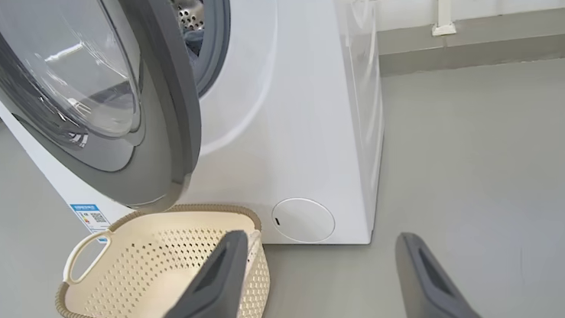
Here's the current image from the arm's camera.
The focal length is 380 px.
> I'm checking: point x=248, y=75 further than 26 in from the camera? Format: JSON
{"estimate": false}
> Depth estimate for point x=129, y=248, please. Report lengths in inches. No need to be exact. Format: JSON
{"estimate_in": 25}
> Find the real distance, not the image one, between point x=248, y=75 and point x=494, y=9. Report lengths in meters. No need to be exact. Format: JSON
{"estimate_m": 0.96}
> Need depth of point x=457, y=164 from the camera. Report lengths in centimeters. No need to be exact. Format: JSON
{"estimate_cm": 73}
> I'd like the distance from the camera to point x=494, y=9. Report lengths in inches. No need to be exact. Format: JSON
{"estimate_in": 43}
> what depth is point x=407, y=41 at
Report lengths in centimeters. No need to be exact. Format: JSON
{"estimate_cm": 110}
